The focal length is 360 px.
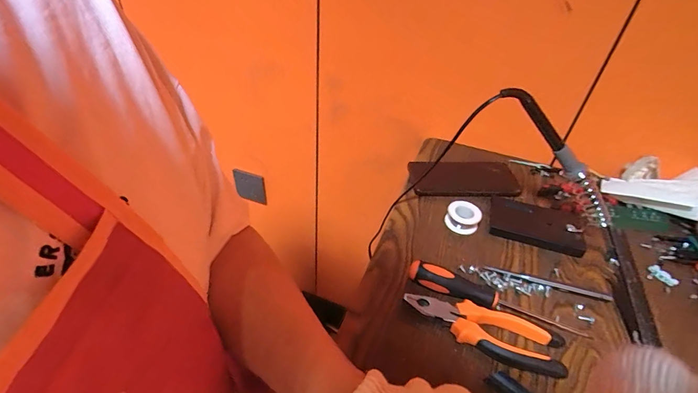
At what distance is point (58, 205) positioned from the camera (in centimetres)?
16.5

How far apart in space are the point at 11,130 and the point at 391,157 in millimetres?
675

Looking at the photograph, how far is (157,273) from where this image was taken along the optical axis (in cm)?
21.3

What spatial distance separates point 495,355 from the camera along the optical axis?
1.114ft

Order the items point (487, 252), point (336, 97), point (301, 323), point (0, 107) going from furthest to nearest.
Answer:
point (336, 97) → point (487, 252) → point (301, 323) → point (0, 107)

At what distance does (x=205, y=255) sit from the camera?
313 millimetres

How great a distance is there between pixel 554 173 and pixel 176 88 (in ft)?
1.73

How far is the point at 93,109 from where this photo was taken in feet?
0.64

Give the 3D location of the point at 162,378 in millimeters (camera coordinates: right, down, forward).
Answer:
(-110, 107, 213)

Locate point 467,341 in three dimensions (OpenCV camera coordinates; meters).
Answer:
(0.115, 0.140, 0.347)

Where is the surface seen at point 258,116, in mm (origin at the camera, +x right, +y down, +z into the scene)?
(-210, -186, 836)

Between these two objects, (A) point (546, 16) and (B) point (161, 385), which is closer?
(B) point (161, 385)

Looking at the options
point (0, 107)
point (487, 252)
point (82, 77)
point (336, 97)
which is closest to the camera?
point (0, 107)

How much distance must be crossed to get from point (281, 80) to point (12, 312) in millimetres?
695

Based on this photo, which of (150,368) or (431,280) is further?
(431,280)

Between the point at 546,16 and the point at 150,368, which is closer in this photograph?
the point at 150,368

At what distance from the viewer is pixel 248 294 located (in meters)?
0.31

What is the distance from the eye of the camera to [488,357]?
0.34 metres

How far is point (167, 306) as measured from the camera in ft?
0.72

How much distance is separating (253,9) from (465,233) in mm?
613

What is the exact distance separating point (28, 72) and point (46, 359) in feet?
0.43

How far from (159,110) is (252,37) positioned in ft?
1.96

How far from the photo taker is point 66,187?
6.60 inches
